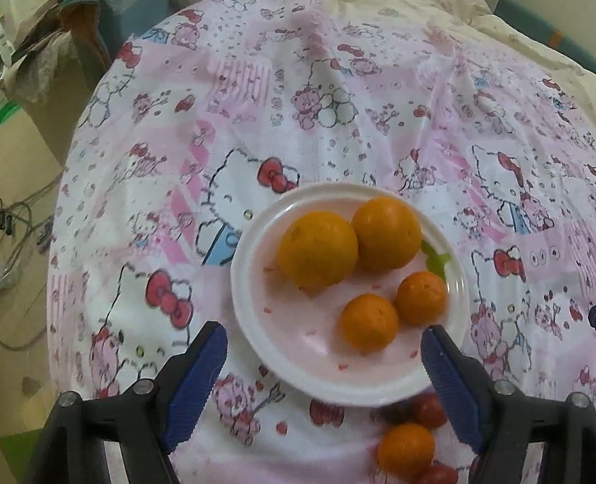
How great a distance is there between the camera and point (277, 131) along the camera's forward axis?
1.057ft

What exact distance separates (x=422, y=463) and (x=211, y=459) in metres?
0.15

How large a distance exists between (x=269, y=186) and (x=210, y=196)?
0.196 feet

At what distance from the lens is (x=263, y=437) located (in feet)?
0.55

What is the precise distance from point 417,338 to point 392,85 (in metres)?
0.37

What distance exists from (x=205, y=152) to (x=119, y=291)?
0.16 metres

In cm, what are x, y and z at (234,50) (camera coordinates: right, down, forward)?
(-10.6, -30.3, 38.8)

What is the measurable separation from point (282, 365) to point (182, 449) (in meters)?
0.10

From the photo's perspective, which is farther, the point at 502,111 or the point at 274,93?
the point at 502,111

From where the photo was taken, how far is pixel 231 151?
0.975ft

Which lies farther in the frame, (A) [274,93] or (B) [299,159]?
(A) [274,93]

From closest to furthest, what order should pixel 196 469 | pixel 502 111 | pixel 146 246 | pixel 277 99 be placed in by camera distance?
pixel 196 469 → pixel 146 246 → pixel 277 99 → pixel 502 111

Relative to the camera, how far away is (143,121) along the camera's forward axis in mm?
301

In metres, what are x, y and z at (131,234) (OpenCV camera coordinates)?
(-0.142, -0.007, 0.222)

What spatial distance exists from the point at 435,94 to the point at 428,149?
0.12m

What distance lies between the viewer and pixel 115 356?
17.7cm

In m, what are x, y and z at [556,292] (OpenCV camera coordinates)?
(0.308, 0.060, 0.248)

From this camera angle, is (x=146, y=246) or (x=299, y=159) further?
(x=299, y=159)

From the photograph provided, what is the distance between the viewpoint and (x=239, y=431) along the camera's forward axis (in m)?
0.17

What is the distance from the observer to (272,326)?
0.21m

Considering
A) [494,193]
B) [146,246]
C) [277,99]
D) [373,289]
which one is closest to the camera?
[146,246]

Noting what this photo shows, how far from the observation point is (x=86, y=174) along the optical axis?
278mm

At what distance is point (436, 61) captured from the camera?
40.3 centimetres
